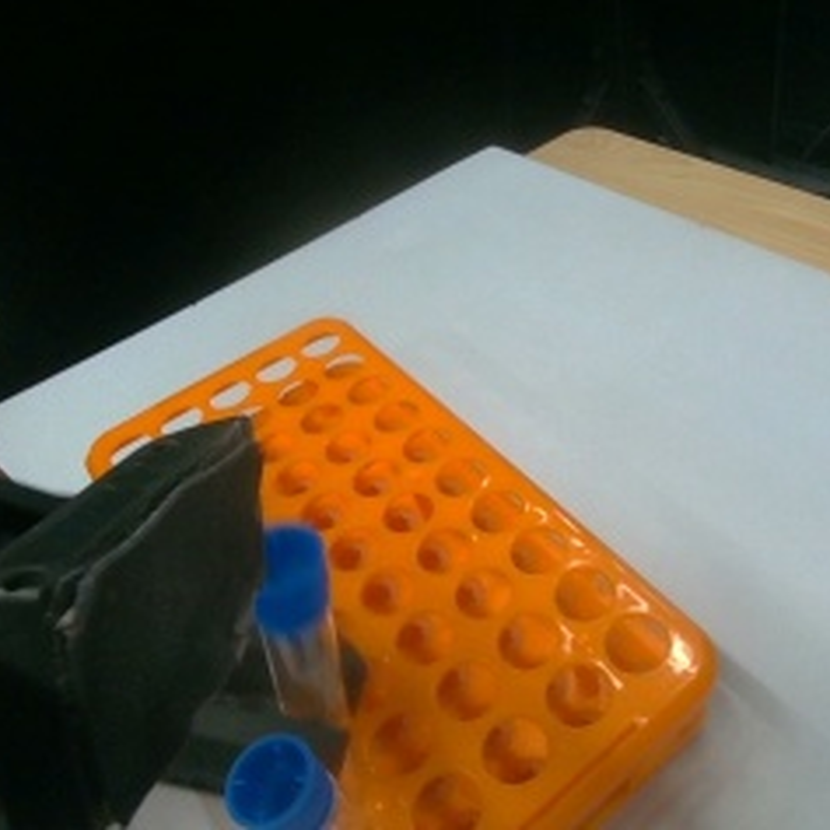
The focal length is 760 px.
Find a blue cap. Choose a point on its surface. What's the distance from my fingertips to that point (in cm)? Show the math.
Where the fingertips would meet: pixel (587, 453), depth ≈ 11.2 cm
Blue cap: pixel (278, 786), depth ≈ 15.8 cm
Ahead = object depth − fingertip depth = 15.8 − 11.2 = 4.6 cm
Right of the fingertips ≈ -6.1 cm
Down from the fingertips ≈ 7.2 cm
Distance = √(ahead² + right² + down²) = √(4.6² + (-6.1)² + 7.2²) = 10.5 cm
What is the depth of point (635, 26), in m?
1.432
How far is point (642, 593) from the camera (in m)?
0.229
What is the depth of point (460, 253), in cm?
47.6
